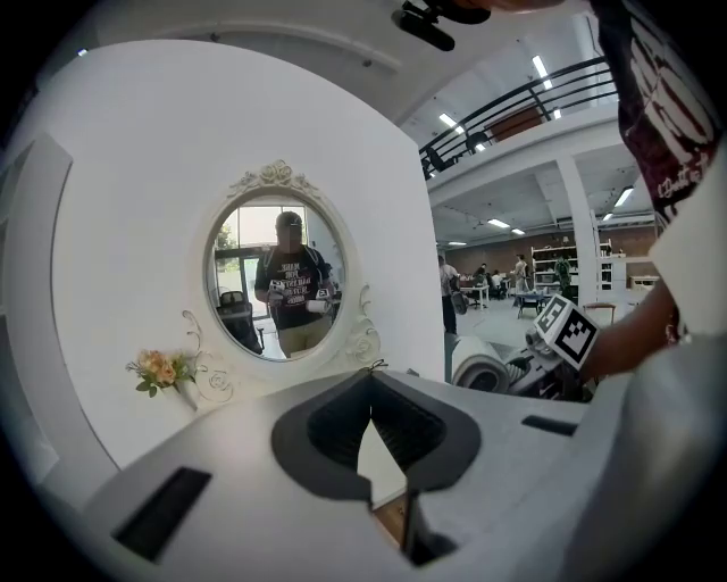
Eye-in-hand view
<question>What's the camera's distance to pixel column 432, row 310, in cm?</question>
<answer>86.6</answer>
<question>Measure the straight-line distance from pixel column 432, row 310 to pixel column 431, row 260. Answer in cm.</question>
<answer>26.5</answer>
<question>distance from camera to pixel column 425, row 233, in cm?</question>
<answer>85.0</answer>
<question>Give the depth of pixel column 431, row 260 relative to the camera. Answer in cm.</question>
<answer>86.8</answer>
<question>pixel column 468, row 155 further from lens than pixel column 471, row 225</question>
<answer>no</answer>
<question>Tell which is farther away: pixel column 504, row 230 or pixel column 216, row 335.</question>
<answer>pixel column 504, row 230</answer>
